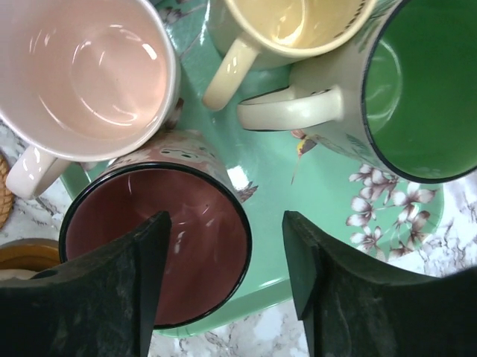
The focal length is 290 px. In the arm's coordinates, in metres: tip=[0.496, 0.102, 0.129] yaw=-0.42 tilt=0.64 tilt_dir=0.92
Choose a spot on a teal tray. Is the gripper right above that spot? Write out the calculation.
Teal tray: pixel (332, 189)
Where the gripper would land: (226, 215)
Offset right in the picture: about 0.112 m
Offset up in the picture: about -0.023 m (measured in the arm's xy plane; from this camera angle, the point appears above the landing spot)
Picture right, in the arm's axes = (cos(yaw), sin(yaw)) = (cos(-0.42), sin(-0.42)) = (0.913, -0.408)
Picture up, in the arm's axes = (-sin(yaw), cos(yaw)) = (0.408, 0.913)
Move = offset right * picture right + offset up * picture up = 0.112 * (0.913, -0.408) + (-0.023) * (0.408, 0.913) = (0.093, -0.067) m
Goal = tip + move = (0.496, 0.102) + (0.093, -0.067) = (0.589, 0.035) m
Length of the move = sqrt(0.093^2 + (-0.067)^2) = 0.115 m
Lined up (within 0.02 m)? 0.115 >= 0.02, so no
